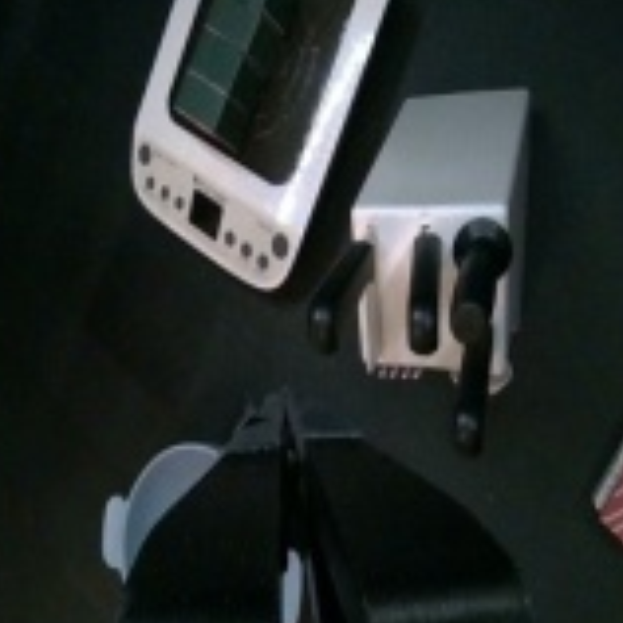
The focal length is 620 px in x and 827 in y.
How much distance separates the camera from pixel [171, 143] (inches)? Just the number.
17.4
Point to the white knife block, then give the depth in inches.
[443, 222], 10.8 in
